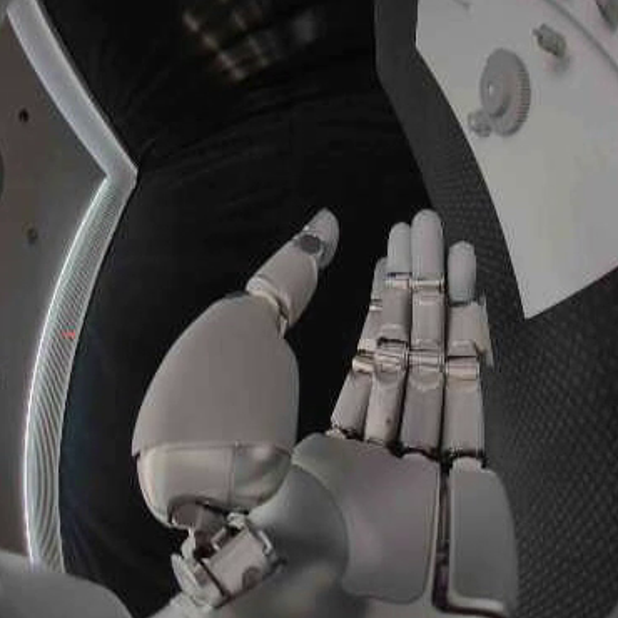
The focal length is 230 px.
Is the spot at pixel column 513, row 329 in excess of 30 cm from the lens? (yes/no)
No.
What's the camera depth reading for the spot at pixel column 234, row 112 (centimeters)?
Approximately 120.9 cm.
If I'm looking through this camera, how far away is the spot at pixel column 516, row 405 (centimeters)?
Approximately 14.5 cm.
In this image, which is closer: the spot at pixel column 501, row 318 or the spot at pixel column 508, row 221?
The spot at pixel column 508, row 221.
